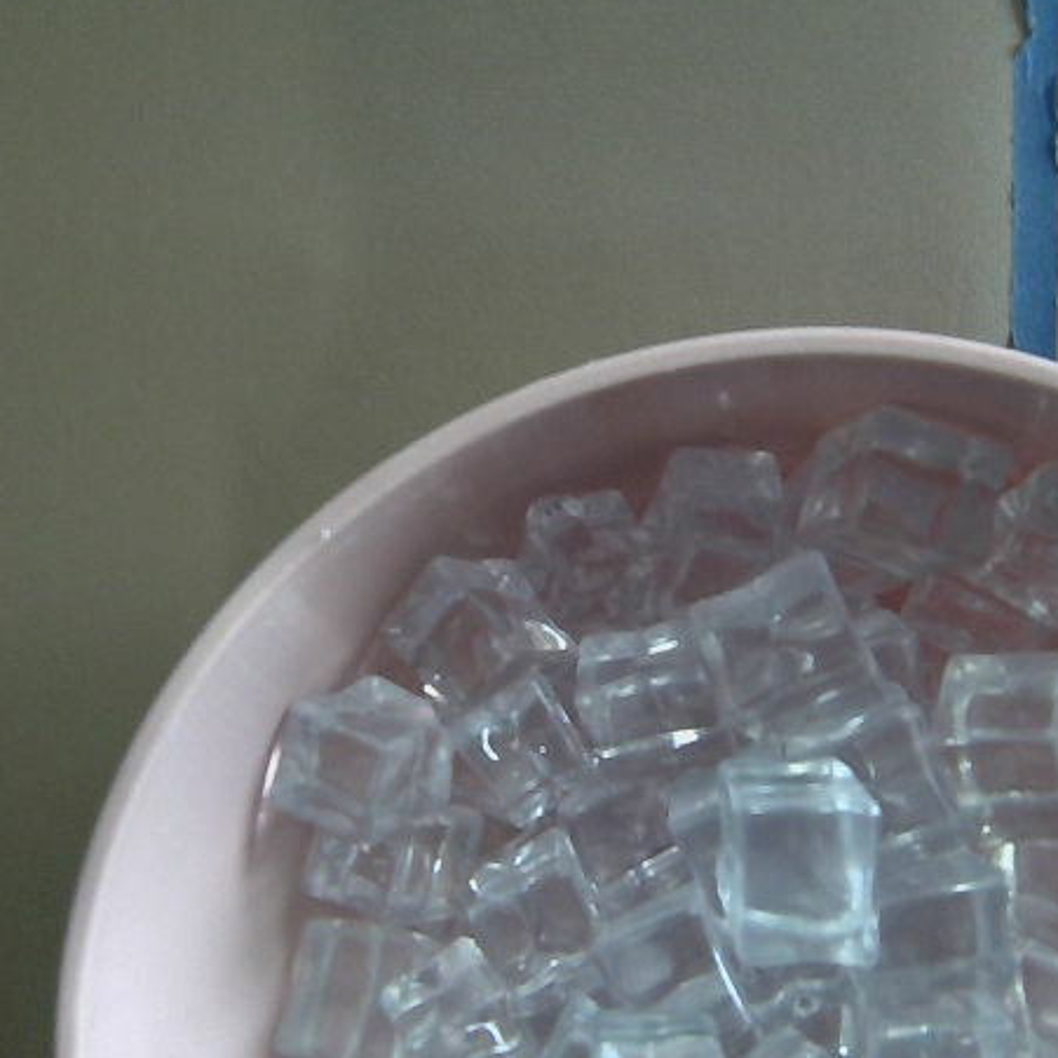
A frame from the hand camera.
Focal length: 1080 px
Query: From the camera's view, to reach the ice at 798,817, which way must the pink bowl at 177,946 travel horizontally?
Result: Right.
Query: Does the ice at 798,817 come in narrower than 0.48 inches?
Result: No.
